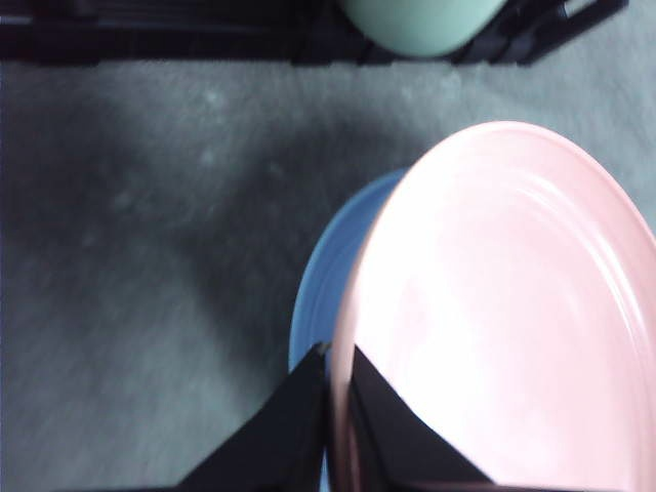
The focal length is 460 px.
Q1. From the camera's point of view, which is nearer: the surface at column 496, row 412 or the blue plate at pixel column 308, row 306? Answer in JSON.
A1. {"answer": "surface at column 496, row 412"}

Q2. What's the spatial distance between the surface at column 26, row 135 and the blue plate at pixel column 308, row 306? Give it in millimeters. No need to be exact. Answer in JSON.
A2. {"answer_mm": 136}

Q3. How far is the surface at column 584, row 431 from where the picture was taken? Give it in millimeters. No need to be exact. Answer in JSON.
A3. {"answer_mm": 181}

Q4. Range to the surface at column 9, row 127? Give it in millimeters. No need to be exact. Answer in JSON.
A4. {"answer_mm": 187}

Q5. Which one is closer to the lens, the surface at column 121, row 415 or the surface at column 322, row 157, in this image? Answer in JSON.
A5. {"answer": "surface at column 121, row 415"}

